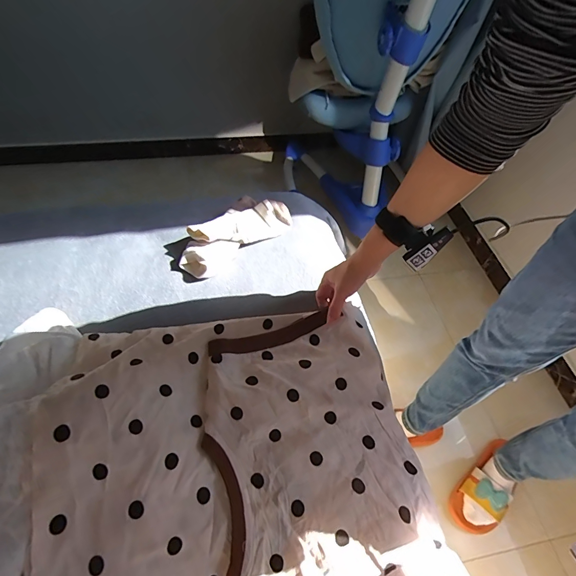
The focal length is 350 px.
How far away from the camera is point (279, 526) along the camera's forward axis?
16.30 inches

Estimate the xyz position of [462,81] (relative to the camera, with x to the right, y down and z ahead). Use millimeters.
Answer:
(551, -654, 1114)

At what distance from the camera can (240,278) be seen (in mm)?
620

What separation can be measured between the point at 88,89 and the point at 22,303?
820 millimetres

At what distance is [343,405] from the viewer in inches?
19.39

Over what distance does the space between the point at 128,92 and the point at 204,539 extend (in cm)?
125.0

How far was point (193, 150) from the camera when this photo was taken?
1.588m

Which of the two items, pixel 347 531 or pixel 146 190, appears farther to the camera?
pixel 146 190

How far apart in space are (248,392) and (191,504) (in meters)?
0.143

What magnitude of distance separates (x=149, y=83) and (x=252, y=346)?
1.048 m

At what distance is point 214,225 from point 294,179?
2.887ft

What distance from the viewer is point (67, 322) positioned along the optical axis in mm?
553

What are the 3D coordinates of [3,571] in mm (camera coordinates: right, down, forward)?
(-274, 272, 339)

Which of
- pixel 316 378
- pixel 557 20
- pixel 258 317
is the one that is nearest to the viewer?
pixel 557 20

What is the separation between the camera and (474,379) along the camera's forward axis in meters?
0.731

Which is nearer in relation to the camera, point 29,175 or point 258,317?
point 258,317

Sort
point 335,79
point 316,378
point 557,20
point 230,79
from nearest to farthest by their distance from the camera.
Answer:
point 557,20 → point 316,378 → point 335,79 → point 230,79

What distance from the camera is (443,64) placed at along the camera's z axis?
104.9 centimetres

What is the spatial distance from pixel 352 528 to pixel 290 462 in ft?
0.327

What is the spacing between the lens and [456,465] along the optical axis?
1.156m

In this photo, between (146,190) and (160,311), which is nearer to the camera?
(160,311)

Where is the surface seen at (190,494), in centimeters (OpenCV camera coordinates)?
(-11.5, 24.4, 41.7)

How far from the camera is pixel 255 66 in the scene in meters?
1.316
